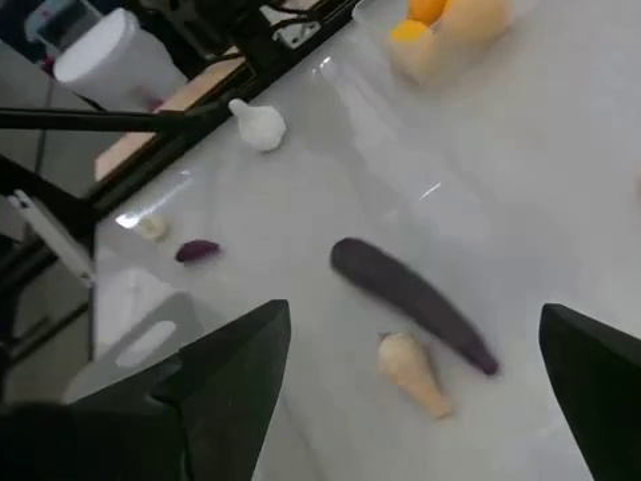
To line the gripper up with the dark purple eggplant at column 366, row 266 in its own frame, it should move 0.8 inches to the left and 3.2 inches down.
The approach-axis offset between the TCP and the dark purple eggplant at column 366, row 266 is 8.6 inches.
